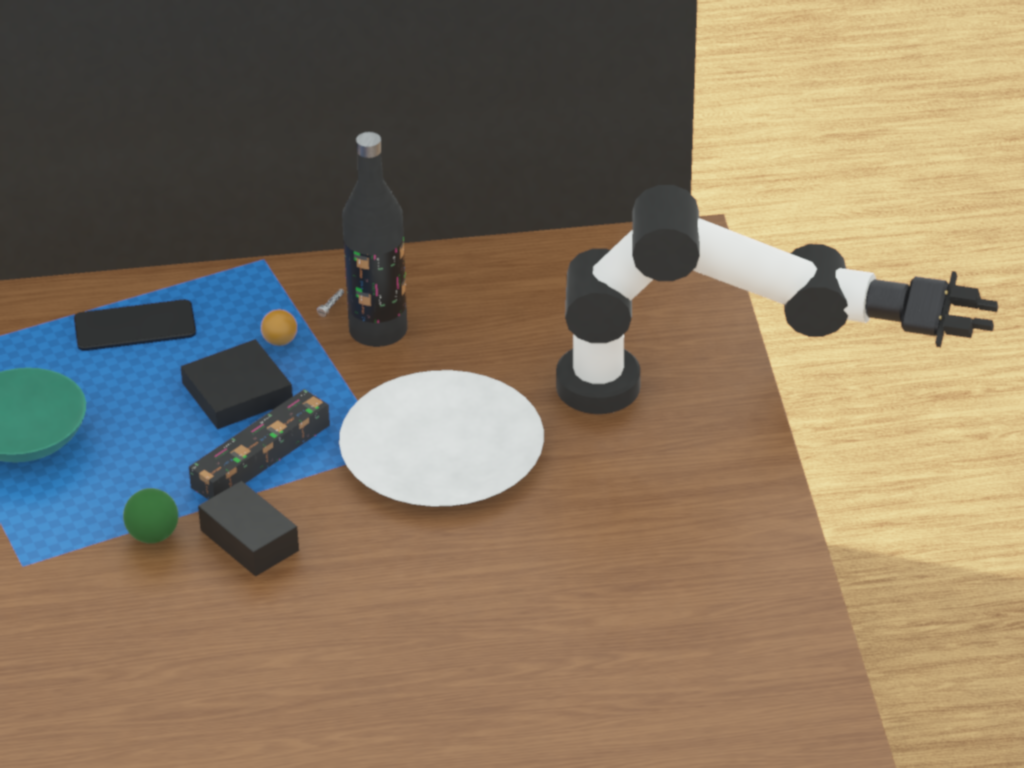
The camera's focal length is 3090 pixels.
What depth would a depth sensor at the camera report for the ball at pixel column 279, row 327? 12.9ft
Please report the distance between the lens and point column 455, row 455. 12.5ft
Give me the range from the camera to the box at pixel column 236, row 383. 12.7ft
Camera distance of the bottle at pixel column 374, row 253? 12.7ft
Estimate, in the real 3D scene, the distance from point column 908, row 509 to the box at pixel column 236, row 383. 4.8ft
